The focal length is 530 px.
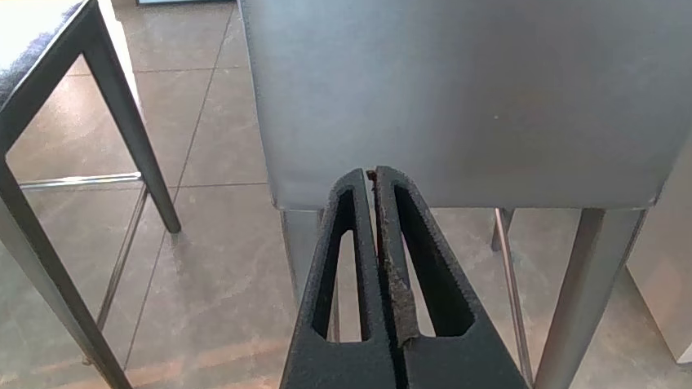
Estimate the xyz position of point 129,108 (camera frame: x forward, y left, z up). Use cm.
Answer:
(93.3, 38.9, 15.4)

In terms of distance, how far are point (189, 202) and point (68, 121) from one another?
1.861ft

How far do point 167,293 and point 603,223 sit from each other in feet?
2.78

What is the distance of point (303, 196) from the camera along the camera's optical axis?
49.2cm

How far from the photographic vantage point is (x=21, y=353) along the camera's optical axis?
97.1 centimetres

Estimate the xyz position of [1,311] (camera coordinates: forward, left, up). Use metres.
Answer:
(1.043, 0.703, -0.239)

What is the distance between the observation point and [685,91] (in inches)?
15.84

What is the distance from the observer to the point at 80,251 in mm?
1156

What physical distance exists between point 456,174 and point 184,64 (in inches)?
58.11

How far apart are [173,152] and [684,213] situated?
115.6cm

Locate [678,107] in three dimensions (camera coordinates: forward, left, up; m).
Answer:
(0.411, -0.258, 0.068)

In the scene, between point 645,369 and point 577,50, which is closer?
point 577,50

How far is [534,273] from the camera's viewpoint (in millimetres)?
1075

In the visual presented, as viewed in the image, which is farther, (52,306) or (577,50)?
(52,306)

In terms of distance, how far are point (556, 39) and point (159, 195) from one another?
90.4 centimetres

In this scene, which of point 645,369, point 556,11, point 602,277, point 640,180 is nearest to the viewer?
point 556,11

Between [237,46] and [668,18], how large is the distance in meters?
1.61

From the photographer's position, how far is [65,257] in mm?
1148

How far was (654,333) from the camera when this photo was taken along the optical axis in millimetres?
960

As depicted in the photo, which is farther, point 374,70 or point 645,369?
point 645,369

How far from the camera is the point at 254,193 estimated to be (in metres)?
1.28

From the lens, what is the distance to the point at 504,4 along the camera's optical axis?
361 mm

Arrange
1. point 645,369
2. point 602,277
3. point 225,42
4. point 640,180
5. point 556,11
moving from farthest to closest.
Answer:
point 225,42
point 645,369
point 602,277
point 640,180
point 556,11
